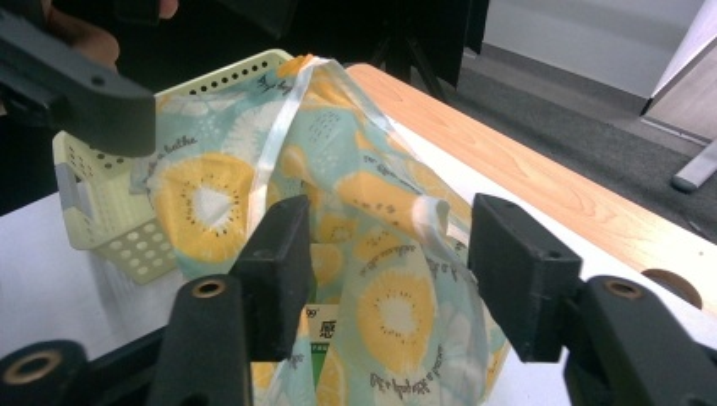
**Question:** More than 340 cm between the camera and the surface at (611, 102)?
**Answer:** No.

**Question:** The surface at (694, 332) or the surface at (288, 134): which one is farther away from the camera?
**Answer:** surface at (694, 332)

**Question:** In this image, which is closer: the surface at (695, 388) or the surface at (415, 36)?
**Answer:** surface at (695, 388)

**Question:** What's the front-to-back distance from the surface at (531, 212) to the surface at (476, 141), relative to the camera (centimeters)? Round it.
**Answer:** 11

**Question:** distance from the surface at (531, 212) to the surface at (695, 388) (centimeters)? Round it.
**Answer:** 37

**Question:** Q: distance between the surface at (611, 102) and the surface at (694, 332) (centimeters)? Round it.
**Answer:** 149

